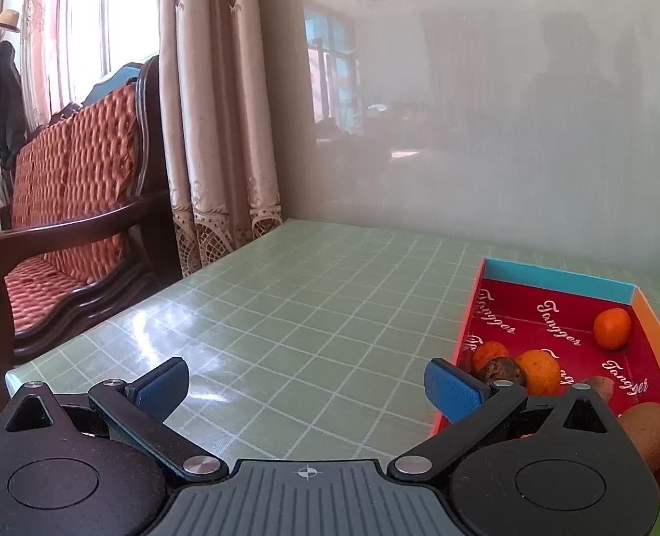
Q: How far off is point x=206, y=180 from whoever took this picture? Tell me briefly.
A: Measured from the camera, point x=206, y=180 is 59.7 cm away.
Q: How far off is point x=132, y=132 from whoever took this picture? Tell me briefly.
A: Measured from the camera, point x=132, y=132 is 66.3 cm away.
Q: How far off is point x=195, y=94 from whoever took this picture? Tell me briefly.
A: Measured from the camera, point x=195, y=94 is 53.9 cm away.
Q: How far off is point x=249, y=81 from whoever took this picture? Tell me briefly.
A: Measured from the camera, point x=249, y=81 is 56.6 cm away.
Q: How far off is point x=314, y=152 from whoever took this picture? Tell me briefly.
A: Measured from the camera, point x=314, y=152 is 64.3 cm away.
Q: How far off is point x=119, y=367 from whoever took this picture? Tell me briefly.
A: Measured from the camera, point x=119, y=367 is 27.0 cm away.
